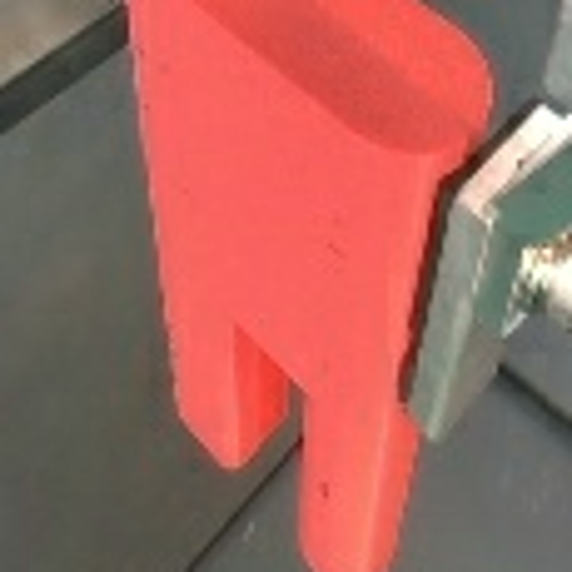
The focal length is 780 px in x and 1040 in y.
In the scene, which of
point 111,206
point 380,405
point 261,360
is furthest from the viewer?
point 111,206

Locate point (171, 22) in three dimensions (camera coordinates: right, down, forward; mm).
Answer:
(-19, -32, 130)

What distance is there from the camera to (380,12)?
0.122m

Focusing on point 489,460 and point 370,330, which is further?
point 489,460

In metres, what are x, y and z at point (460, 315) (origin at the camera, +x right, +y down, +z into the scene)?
(0.025, 0.003, 0.115)

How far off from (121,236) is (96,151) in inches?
1.44

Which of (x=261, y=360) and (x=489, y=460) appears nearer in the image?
(x=261, y=360)

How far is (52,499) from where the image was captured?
40.1 cm

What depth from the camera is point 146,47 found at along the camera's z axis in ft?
0.451

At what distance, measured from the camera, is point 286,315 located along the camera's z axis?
14.4 centimetres

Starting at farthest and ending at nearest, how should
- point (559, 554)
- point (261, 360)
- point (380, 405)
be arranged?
1. point (559, 554)
2. point (261, 360)
3. point (380, 405)

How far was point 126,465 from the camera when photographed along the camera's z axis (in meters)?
0.427

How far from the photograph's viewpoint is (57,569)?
0.400 m

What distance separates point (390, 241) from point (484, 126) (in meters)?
0.018

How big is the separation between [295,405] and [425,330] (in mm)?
376

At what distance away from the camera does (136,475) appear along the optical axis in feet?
1.412

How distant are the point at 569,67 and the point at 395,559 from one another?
38.7 centimetres

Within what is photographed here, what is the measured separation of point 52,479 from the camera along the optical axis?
402 millimetres

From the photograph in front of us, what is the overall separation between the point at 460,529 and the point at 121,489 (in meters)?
0.205

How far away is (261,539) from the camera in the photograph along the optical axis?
1.526 ft

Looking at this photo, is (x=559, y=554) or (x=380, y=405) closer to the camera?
(x=380, y=405)

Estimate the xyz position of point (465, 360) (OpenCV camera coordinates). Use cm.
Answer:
(2.7, 0.9, 12.1)

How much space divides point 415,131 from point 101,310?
0.337 metres
